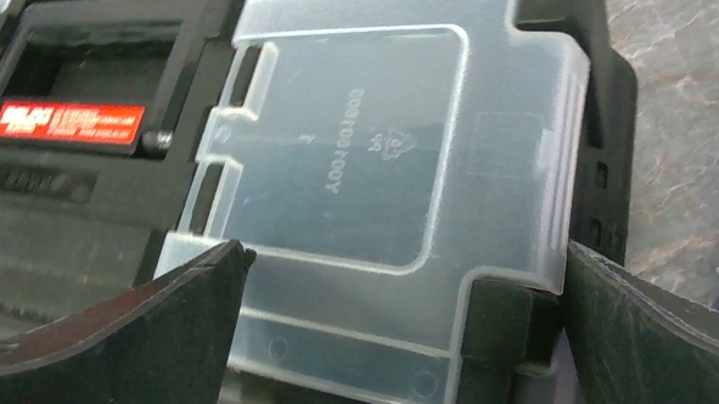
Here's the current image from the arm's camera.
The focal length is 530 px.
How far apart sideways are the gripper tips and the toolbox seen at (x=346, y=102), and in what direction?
I'd say 1.6 centimeters left.
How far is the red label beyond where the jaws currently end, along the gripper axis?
Estimated 7.1 centimeters.
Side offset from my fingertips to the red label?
Maybe 13.3 centimeters left.
